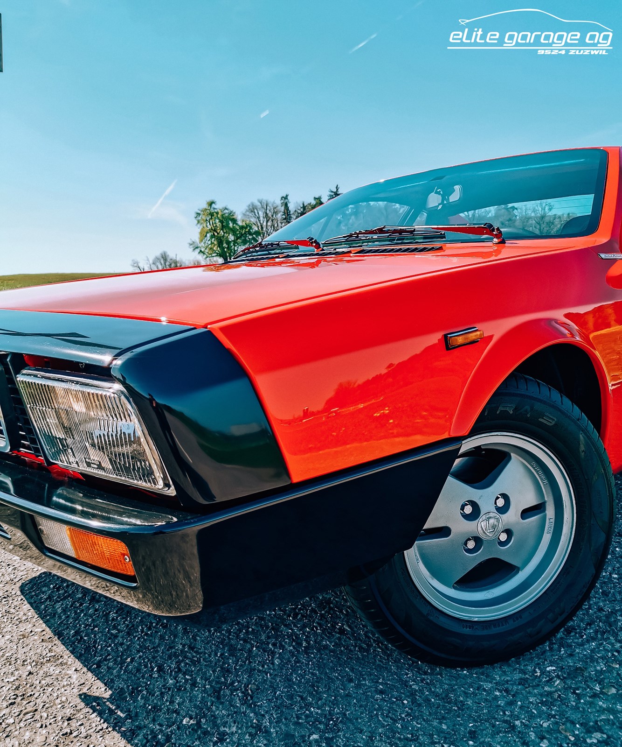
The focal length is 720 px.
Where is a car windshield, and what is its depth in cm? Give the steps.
Position in the image: (475, 199)
Edge pixels: (269, 237), (603, 186)
Size in the image = sqrt((603 - 269)^2 + (237 - 186)^2) = 338 px
True size: about 90.7 cm
Distance from the camera = focal length * true size / size in the image = 720 * 90.7 / 338 = 193.2 cm
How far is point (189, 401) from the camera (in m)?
1.062
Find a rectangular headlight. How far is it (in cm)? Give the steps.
Position in the image: (92, 428)
Edge pixels: (18, 374), (174, 489)
Size in the image = sqrt((174 - 18)^2 + (489 - 374)^2) = 194 px
True size: about 30.5 cm
Distance from the camera = focal length * true size / size in the image = 720 * 30.5 / 194 = 113.2 cm
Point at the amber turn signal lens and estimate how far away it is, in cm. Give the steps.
Position in the image: (100, 551)
Edge pixels: (67, 534), (134, 568)
Size in the image = sqrt((134 - 67)^2 + (568 - 534)^2) = 75 px
True size: about 11.9 cm
Distance from the camera = focal length * true size / size in the image = 720 * 11.9 / 75 = 114.2 cm
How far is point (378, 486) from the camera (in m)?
1.194
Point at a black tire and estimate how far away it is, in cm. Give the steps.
Position in the image: (568, 585)
Edge pixels: (426, 659), (592, 426)
Size in the image = sqrt((592 - 426)^2 + (659 - 426)^2) = 286 px
True size: about 54.9 cm
Distance from the camera = focal length * true size / size in the image = 720 * 54.9 / 286 = 138.2 cm
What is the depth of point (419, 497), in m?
1.243
